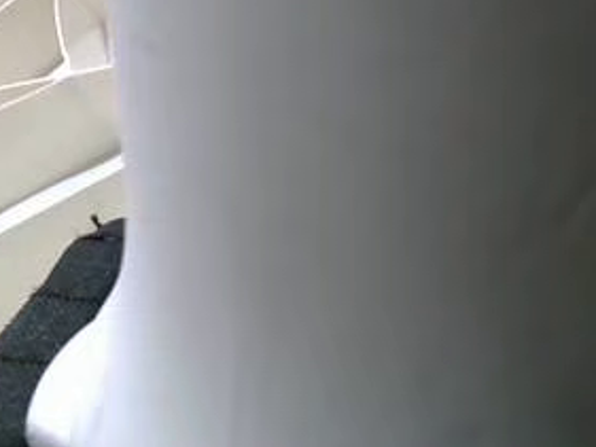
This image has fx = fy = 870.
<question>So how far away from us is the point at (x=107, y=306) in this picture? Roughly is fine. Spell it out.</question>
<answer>eight centimetres</answer>
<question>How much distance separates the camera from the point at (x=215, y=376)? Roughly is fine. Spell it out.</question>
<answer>seven centimetres</answer>
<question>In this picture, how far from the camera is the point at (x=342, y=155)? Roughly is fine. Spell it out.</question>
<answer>six centimetres</answer>
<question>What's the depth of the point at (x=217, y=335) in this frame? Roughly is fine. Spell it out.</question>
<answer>seven centimetres</answer>
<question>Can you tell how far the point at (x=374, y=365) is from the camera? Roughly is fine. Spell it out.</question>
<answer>six centimetres</answer>
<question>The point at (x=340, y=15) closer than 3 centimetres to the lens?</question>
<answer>no</answer>
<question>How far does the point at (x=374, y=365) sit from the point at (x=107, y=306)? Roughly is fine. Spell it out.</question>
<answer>three centimetres</answer>
